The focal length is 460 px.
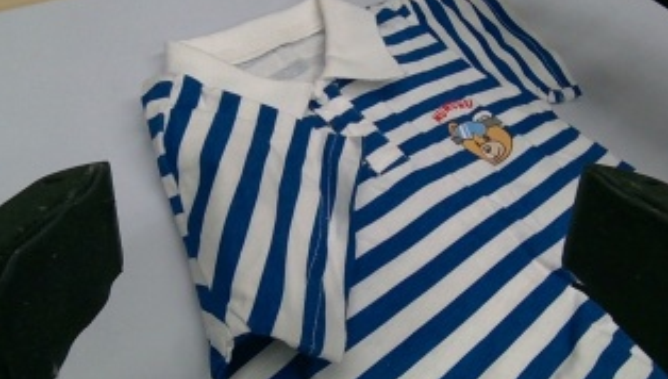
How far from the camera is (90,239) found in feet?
0.255

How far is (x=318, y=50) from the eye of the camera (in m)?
0.275

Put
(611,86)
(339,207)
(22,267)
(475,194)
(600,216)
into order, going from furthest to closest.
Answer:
(611,86)
(475,194)
(339,207)
(600,216)
(22,267)

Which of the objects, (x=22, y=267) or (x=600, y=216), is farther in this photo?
(x=600, y=216)

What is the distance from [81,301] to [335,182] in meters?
0.149

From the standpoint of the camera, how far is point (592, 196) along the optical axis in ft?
0.282

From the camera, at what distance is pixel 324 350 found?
15.7 cm

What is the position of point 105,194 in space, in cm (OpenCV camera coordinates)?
(-4.2, 0.1, 8.3)

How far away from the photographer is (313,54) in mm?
272

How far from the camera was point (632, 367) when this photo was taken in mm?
207

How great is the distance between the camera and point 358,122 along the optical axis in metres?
0.247

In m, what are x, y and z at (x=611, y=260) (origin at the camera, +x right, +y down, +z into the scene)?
(0.048, 0.012, 0.082)

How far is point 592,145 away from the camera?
0.940ft

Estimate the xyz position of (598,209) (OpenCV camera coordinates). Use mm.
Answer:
(47, 4, 85)

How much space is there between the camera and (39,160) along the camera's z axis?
193mm

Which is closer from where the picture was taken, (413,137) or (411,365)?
(411,365)

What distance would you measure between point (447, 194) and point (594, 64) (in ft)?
0.669

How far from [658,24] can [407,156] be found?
338 millimetres

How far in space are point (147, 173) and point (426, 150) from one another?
142mm

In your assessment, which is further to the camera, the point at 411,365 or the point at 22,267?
the point at 411,365

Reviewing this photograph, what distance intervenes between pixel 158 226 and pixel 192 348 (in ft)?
0.174

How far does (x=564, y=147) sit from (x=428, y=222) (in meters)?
0.116

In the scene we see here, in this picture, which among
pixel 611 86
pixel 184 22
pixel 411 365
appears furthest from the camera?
pixel 611 86
